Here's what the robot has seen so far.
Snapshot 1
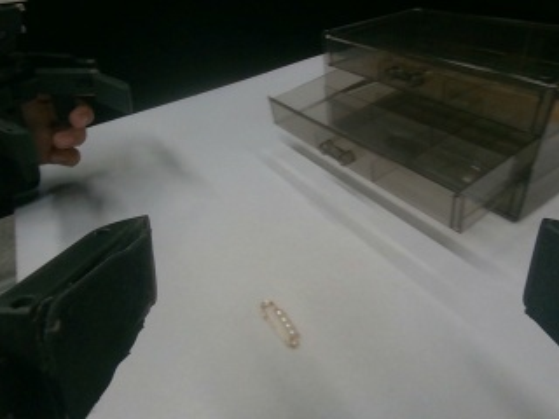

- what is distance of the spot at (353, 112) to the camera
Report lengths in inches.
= 14.7
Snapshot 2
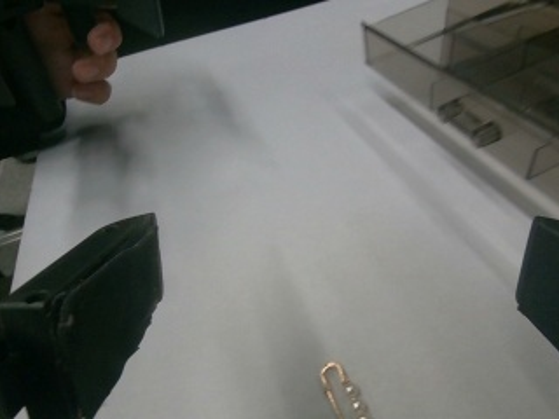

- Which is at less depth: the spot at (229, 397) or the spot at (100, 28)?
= spot at (229, 397)
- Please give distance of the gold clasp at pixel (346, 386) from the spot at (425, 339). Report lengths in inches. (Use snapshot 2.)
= 1.5
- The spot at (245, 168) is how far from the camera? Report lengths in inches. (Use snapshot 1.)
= 15.4
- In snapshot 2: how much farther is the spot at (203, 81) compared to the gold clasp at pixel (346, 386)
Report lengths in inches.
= 8.3
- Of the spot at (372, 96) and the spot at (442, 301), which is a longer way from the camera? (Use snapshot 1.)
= spot at (372, 96)
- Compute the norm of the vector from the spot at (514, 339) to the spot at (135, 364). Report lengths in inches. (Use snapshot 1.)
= 8.7
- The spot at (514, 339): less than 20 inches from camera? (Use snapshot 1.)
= yes
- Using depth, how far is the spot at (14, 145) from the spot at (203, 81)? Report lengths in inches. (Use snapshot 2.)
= 6.6
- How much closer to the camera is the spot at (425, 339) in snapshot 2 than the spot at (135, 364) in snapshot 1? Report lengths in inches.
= 2.9
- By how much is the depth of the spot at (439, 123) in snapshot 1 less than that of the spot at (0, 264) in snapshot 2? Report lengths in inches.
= 35.2
